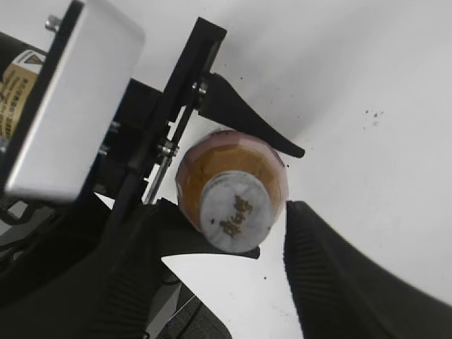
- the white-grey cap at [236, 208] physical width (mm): 28
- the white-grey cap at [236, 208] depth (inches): 5.1
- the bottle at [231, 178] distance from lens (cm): 13.4
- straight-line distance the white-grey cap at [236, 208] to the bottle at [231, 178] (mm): 12
